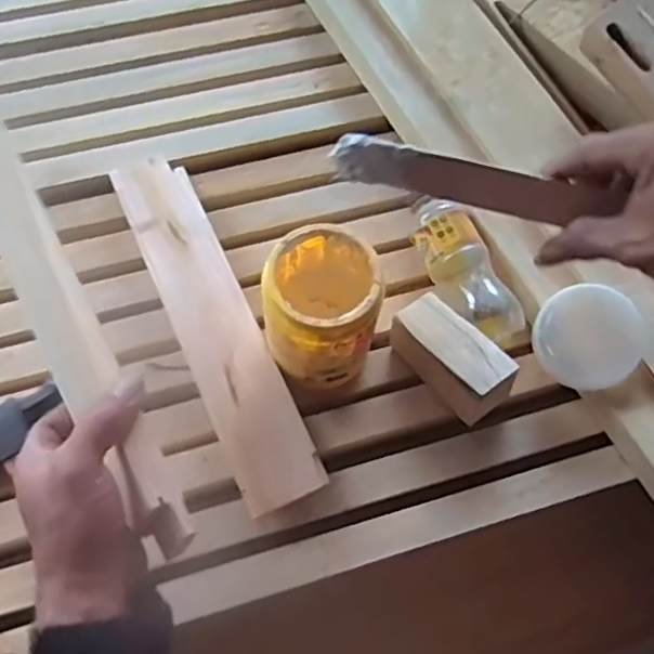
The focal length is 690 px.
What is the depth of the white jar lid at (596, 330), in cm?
60.8
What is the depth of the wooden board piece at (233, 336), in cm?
63.2
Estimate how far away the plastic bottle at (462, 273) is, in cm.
65.0
